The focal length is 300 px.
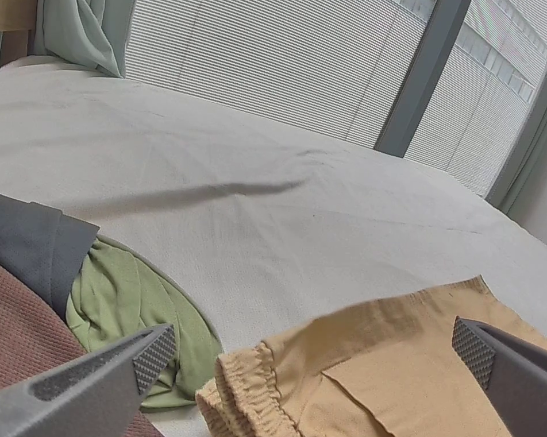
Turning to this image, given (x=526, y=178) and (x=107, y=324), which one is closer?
(x=107, y=324)

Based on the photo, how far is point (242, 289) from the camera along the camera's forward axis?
0.309m

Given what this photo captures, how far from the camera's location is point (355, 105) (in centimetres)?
128.7

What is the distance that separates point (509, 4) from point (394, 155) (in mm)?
1163

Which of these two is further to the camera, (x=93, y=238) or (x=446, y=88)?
(x=446, y=88)

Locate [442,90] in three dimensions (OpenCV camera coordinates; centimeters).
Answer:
(86.0, -64.5, 128.2)

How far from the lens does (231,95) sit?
1095 mm

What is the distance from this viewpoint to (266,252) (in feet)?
1.230

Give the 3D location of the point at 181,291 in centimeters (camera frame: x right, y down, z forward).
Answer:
(-7.9, 6.3, 25.2)

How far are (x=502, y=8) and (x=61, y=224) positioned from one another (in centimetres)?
202.1

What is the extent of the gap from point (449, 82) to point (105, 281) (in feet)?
5.406

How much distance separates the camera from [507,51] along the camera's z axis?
123.3 centimetres

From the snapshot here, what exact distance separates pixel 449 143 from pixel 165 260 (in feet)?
5.483

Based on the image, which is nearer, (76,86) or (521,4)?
(76,86)

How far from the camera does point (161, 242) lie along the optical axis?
0.325m

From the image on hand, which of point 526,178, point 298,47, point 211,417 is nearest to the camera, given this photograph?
point 211,417

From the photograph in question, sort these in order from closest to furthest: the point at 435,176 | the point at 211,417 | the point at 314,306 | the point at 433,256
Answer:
the point at 211,417
the point at 314,306
the point at 433,256
the point at 435,176

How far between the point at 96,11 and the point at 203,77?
439 millimetres

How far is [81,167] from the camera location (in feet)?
1.221

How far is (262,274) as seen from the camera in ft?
1.109

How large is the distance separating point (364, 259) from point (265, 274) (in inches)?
6.77

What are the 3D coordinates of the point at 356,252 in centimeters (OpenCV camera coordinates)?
(12.4, 5.4, 44.0)

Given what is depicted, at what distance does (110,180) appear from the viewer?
37.5 cm
